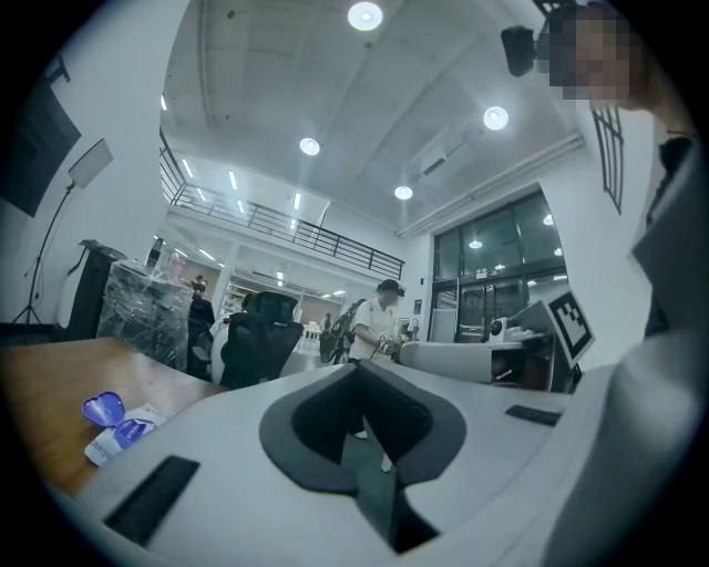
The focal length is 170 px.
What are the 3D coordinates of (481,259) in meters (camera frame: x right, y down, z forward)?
(3.239, -0.577, 3.742)

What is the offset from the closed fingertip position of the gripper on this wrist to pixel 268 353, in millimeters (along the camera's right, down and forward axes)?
(-513, 363, 752)

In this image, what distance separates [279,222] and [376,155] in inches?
134.02

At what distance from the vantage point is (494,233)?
11.447 ft

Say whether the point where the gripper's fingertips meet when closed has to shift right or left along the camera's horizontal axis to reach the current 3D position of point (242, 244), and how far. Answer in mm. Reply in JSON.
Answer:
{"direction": "left", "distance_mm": 2799}

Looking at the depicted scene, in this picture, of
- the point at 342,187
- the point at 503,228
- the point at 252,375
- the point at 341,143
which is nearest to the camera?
the point at 252,375

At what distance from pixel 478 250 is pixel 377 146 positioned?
397.4cm

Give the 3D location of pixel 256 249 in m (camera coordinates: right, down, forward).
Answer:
(-2.492, -0.808, 3.806)

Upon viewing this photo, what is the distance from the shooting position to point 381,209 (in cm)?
578.1

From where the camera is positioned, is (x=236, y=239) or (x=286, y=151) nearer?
(x=236, y=239)

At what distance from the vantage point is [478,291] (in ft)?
11.955

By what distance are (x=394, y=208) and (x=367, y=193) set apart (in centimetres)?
115.1

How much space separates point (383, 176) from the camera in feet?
15.530

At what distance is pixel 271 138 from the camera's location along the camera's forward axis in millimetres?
3705

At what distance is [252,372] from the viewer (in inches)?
31.29

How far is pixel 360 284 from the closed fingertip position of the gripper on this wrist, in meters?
5.180

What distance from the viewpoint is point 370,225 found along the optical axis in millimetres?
5940

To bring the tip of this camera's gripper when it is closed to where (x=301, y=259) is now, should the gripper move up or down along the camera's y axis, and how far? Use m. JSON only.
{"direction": "up", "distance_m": 0.639}

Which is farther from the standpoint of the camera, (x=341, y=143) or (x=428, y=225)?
(x=428, y=225)

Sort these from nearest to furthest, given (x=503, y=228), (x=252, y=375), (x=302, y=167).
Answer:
(x=252, y=375), (x=503, y=228), (x=302, y=167)

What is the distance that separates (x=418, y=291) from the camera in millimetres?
5167

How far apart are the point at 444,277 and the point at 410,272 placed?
1271 millimetres

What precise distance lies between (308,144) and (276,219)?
2192mm

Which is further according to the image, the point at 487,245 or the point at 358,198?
the point at 358,198

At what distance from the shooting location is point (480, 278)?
11.783 ft

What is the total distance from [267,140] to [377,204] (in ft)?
13.473

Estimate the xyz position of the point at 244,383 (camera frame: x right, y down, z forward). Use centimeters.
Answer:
(-63.9, 58.4, 76.8)
